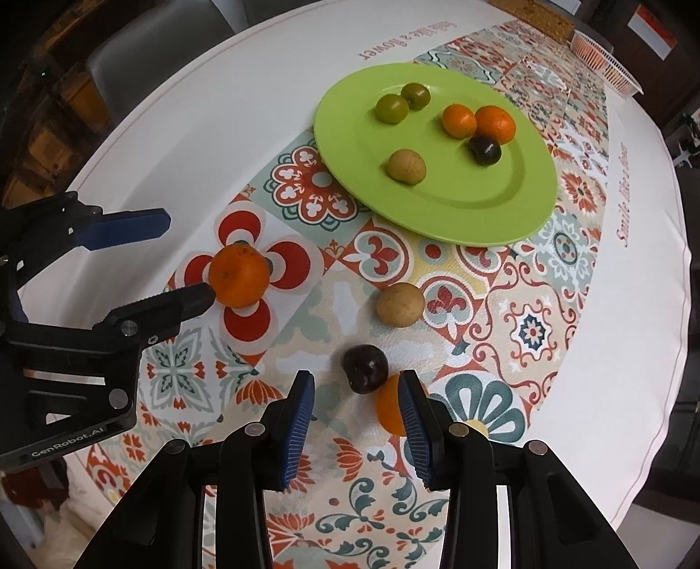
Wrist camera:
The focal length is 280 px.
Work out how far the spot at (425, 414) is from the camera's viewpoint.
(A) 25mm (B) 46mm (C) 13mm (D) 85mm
D
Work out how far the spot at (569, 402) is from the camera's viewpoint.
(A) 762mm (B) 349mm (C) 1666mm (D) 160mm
D
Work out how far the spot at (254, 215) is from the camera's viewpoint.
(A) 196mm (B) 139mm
A
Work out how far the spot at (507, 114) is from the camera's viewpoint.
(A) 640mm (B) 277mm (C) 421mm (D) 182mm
D
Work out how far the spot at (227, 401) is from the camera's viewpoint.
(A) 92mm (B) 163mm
B
